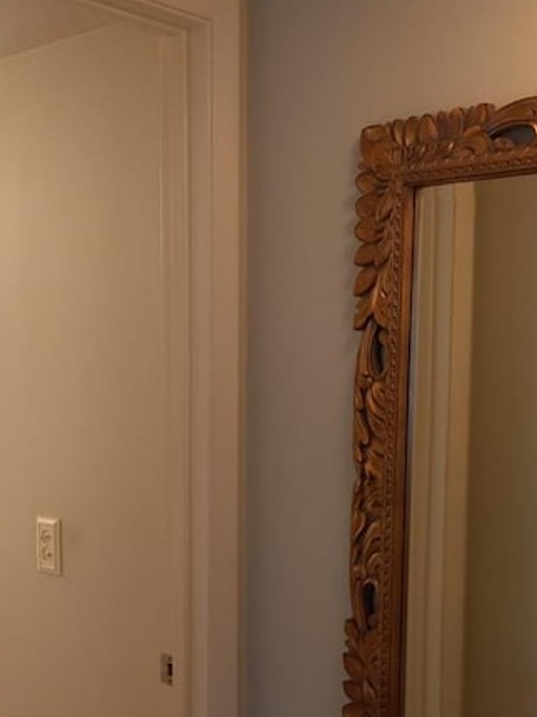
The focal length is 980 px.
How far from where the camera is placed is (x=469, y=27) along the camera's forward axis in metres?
1.56

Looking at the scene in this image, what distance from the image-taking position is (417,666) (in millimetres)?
1587

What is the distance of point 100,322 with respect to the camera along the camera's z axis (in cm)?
212

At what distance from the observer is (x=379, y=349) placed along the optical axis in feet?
5.32

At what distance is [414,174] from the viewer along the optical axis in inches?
61.9

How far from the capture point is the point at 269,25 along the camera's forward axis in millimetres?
1823

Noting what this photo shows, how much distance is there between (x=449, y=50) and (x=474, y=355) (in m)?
0.48

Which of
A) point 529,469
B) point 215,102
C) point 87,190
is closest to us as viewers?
point 529,469

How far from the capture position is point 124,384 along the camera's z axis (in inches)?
81.1

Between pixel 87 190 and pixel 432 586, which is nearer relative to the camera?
pixel 432 586

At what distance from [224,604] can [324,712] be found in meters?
0.27

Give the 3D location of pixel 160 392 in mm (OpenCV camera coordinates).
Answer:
(-213, 69, 1939)

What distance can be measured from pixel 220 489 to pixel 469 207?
26.3 inches

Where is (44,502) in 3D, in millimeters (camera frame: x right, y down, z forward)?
(-525, 338, 2262)

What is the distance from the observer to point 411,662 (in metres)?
1.59

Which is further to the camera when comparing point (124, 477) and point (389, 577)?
point (124, 477)

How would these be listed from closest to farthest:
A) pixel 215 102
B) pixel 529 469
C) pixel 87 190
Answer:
pixel 529 469, pixel 215 102, pixel 87 190

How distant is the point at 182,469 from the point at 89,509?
0.42 meters

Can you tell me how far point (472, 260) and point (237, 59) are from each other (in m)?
0.61

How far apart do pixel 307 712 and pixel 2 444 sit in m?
1.05

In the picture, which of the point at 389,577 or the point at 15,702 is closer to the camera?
the point at 389,577

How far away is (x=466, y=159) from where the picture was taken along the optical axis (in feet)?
4.96

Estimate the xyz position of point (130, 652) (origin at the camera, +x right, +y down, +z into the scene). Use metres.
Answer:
(-0.30, 0.63, 2.05)
